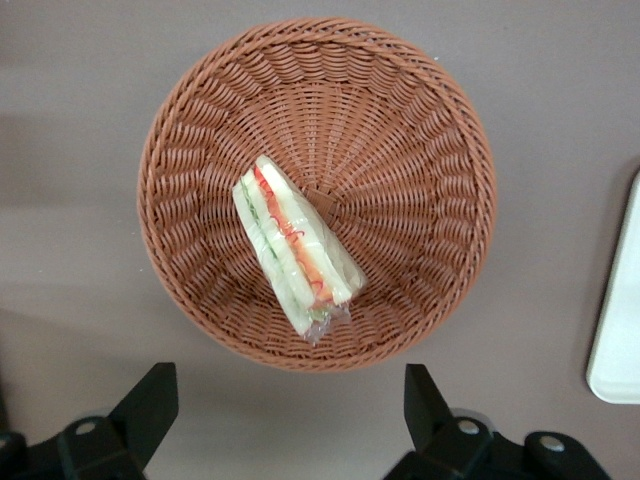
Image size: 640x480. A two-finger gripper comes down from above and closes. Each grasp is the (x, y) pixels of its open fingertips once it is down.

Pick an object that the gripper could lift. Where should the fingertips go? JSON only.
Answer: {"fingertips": [[268, 306], [348, 242]]}

